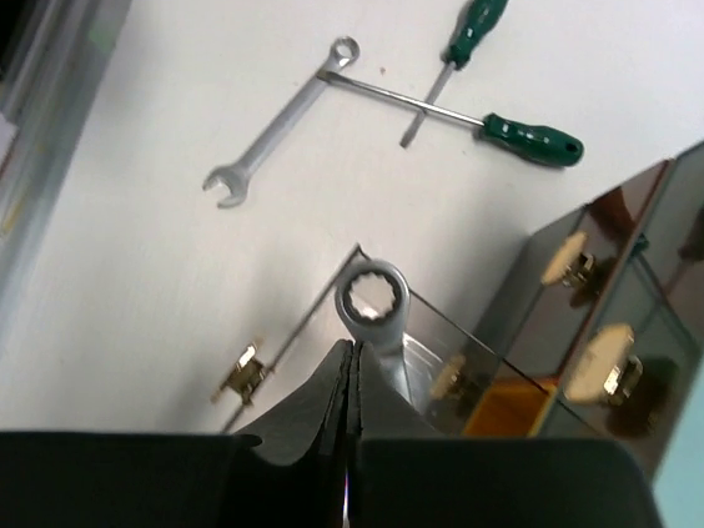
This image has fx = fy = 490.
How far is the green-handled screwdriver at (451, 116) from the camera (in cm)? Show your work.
Actual span ≈ 24.4 cm
Edges: (316, 75), (581, 156)
Span in the image = √((581 - 316)² + (156 - 75)²) = 277 px
Distance from the camera = focal length · actual span / span in the image = 490 · 24.4 / 277 = 43.2 cm
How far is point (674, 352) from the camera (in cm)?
18.7
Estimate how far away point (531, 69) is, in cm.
47.5
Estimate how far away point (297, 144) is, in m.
0.395
